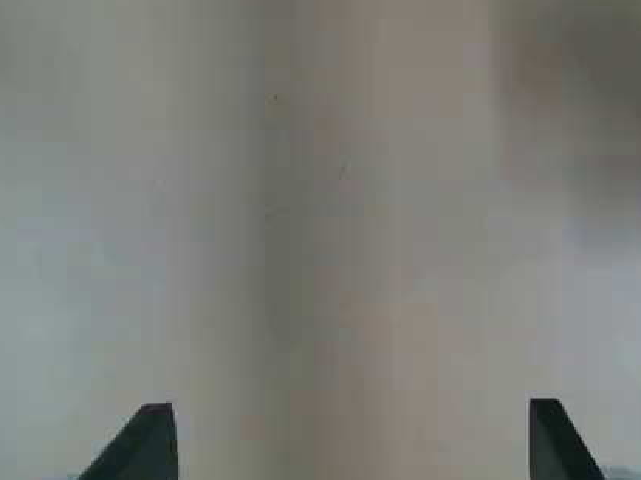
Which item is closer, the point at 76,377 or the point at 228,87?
the point at 228,87

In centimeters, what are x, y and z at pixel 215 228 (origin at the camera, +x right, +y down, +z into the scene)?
(-10.5, -1.3, 63.1)

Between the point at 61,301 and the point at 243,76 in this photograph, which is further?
the point at 61,301

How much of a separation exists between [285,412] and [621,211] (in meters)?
0.409

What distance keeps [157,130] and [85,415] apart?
31.5 centimetres

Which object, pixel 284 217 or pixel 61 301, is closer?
pixel 284 217

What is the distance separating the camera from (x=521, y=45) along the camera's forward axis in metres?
0.563

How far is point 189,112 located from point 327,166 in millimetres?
149

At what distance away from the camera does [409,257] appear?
614mm

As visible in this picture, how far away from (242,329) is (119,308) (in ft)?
0.424

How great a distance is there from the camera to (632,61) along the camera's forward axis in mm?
552

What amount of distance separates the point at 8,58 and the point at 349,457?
21.28 inches

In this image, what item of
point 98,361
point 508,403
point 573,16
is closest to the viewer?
point 573,16

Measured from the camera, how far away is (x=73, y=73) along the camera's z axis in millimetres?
620

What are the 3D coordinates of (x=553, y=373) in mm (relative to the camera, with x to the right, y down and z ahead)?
(245, 141, 618)

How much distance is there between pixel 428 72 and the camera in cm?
57.8

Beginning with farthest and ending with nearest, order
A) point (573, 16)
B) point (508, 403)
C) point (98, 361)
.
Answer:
point (98, 361) → point (508, 403) → point (573, 16)

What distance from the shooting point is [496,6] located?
1.834 ft

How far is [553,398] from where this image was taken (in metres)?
0.619

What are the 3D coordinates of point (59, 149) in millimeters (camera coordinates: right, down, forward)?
(-263, -93, 636)

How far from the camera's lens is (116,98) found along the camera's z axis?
2.032 ft

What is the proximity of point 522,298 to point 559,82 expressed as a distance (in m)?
0.223

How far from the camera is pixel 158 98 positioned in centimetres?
61.4
